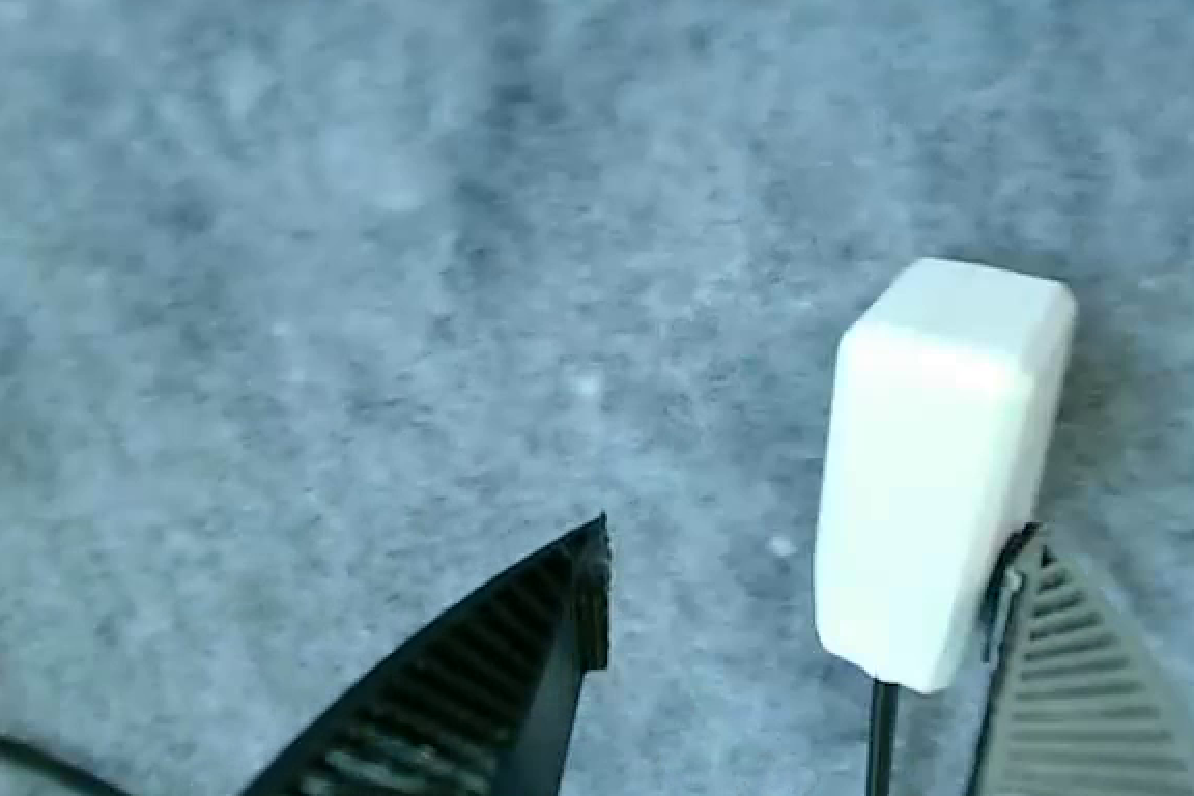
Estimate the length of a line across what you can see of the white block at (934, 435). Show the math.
Actual span: about 5.7 cm
Opposite edges: (879, 678), (974, 263)
Apparent span = sqrt((974 - 879)^2 + (678 - 263)^2) = 426 px
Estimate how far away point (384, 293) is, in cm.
13.5
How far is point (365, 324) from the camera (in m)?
0.14
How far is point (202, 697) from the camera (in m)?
0.17
